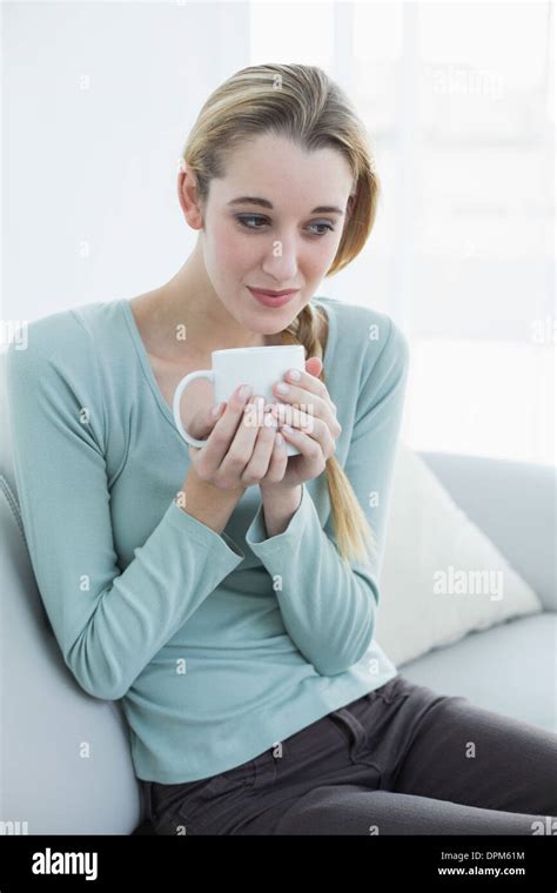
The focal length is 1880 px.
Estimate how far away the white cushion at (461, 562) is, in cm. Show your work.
Opposite edges: (403, 445), (403, 666)
Actual size ≈ 23.5 cm
Size in the image = 666 − 445 = 221 px
Depth = focal length × actual size / size in the image = 1880 × 23.5 / 221 = 199.9 cm
